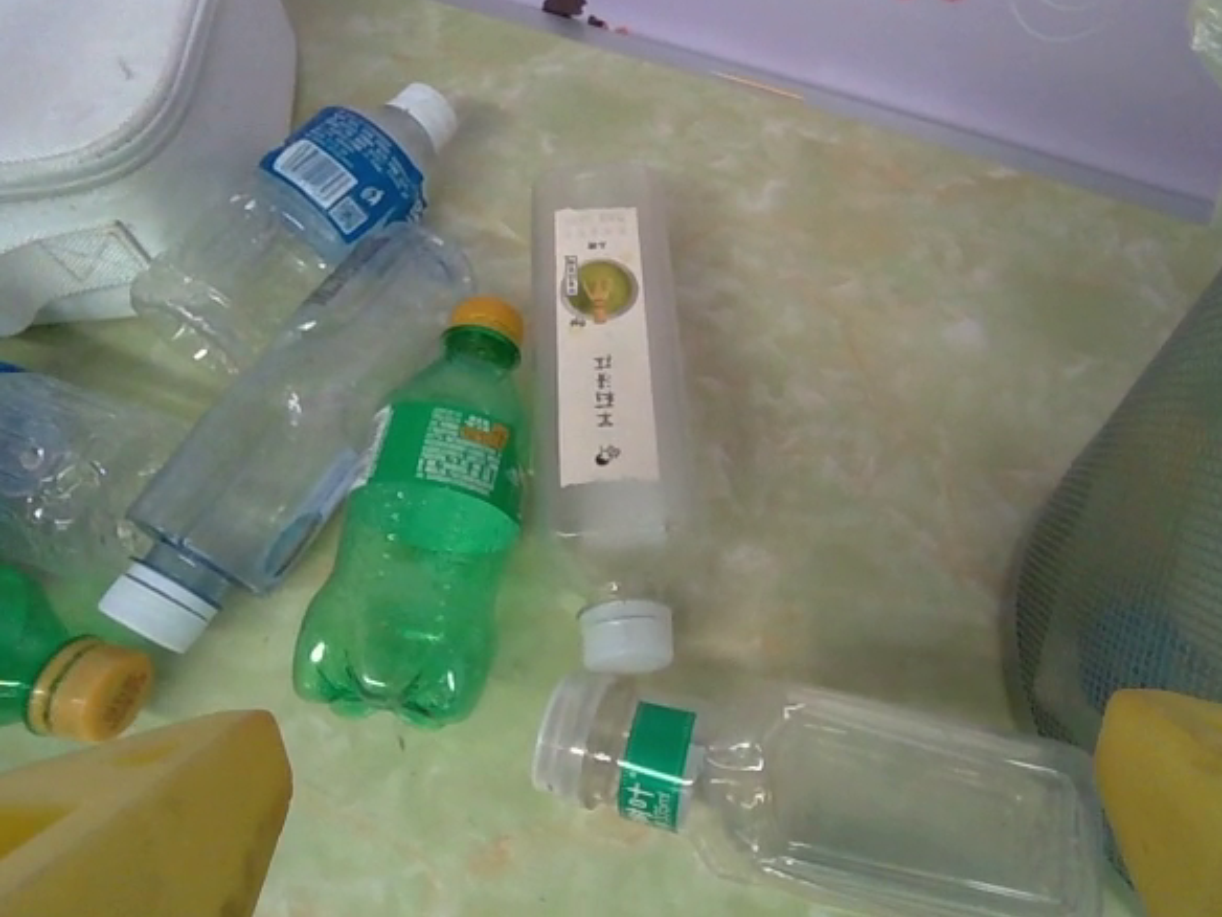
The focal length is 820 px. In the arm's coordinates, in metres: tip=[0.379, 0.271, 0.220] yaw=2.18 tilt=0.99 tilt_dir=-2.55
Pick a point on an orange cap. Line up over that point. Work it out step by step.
Orange cap: pixel (91, 689)
Where the gripper would land: (687, 865)
Gap right in the picture ≈ -0.185 m
Gap up in the picture ≈ 0.049 m
Picture right, in the arm's axes = (cos(yaw), sin(yaw)) = (cos(2.18), sin(2.18)) = (-0.572, 0.820)
Picture up, in the arm's axes = (-sin(yaw), cos(yaw)) = (-0.820, -0.572)
Move = gap right * picture right + gap up * picture up = -0.185 * (-0.572, 0.820) + 0.049 * (-0.820, -0.572) = (0.066, -0.180) m
Goal = tip + move = (0.379, 0.271) + (0.066, -0.180) = (0.445, 0.091) m
Distance to move = sqrt(0.066^2 + (-0.180)^2) = 0.192 m
Lined up to begin with (within 0.02 m)? 0.192 >= 0.02, so no
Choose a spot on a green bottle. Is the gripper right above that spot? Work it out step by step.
Green bottle: pixel (398, 637)
Where the gripper would land: (687, 865)
Gap right in the picture ≈ -0.087 m
Gap up in the picture ≈ 0.061 m
Picture right, in the arm's axes = (cos(yaw), sin(yaw)) = (cos(2.18), sin(2.18)) = (-0.572, 0.820)
Picture up, in the arm's axes = (-sin(yaw), cos(yaw)) = (-0.820, -0.572)
Move = gap right * picture right + gap up * picture up = -0.087 * (-0.572, 0.820) + 0.061 * (-0.820, -0.572) = (0.000, -0.106) m
Goal = tip + move = (0.379, 0.271) + (0.000, -0.106) = (0.379, 0.165) m
Distance to move = sqrt(0.000^2 + (-0.106)^2) = 0.106 m
Lined up (within 0.02 m)? 0.106 >= 0.02, so no
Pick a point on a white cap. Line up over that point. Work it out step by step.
White cap: pixel (147, 601)
Where the gripper would land: (687, 865)
Gap right in the picture ≈ -0.176 m
Gap up in the picture ≈ 0.076 m
Picture right, in the arm's axes = (cos(yaw), sin(yaw)) = (cos(2.18), sin(2.18)) = (-0.572, 0.820)
Picture up, in the arm's axes = (-sin(yaw), cos(yaw)) = (-0.820, -0.572)
Move = gap right * picture right + gap up * picture up = -0.176 * (-0.572, 0.820) + 0.076 * (-0.820, -0.572) = (0.038, -0.188) m
Goal = tip + move = (0.379, 0.271) + (0.038, -0.188) = (0.417, 0.083) m
Distance to move = sqrt(0.038^2 + (-0.188)^2) = 0.192 m
Lined up to begin with (within 0.02 m)? 0.192 >= 0.02, so no
